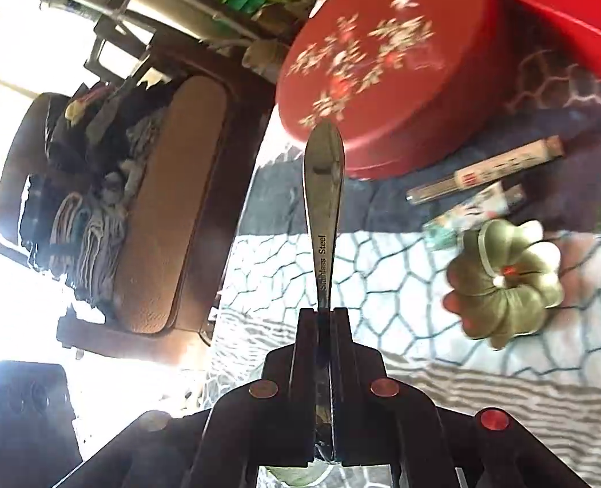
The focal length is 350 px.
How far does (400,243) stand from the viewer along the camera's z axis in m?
0.27

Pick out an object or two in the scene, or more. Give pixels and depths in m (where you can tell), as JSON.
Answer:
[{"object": "flower lid", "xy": [379, 63], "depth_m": 0.252}, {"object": "stainless steel spoon", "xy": [325, 206]}, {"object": "chopstick packet", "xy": [488, 174], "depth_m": 0.215}, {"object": "gold flower-shaped dish", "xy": [505, 286], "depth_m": 0.196}]

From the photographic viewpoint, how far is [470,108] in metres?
0.22

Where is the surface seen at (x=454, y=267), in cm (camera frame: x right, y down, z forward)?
(10.4, 1.6, 22.4)

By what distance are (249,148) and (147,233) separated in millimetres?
368

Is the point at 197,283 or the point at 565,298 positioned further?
the point at 197,283

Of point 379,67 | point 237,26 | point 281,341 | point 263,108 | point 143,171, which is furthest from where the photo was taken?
point 237,26

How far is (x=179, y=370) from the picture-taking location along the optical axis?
91.1 centimetres

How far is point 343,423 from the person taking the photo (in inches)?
2.88

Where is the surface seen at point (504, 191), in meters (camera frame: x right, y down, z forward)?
(0.135, -0.034, 0.204)

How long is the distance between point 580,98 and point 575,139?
3.5 centimetres

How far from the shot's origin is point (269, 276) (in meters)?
0.39

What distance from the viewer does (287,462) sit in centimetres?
6.7

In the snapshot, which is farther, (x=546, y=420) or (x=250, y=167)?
(x=250, y=167)

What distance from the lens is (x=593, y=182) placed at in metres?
0.16

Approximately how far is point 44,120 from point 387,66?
1.28 meters

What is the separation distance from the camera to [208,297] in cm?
93.4

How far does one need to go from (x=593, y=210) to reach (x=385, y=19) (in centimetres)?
23.1
